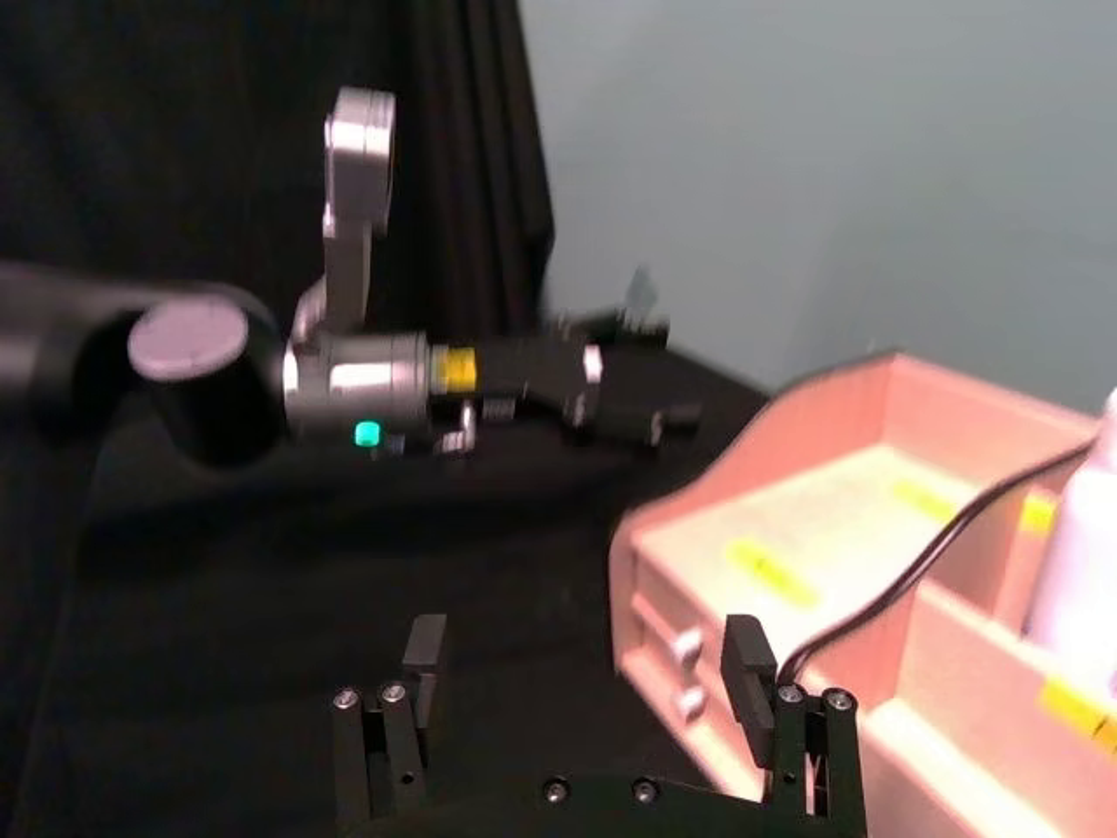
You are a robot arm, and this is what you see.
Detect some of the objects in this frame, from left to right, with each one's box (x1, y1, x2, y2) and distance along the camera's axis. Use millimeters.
- black curtain: [0, 0, 552, 339]; 787 mm
- pink desk organizer: [609, 354, 1117, 838]; 250 mm
- white plastic bottle: [1028, 391, 1117, 698]; 224 mm

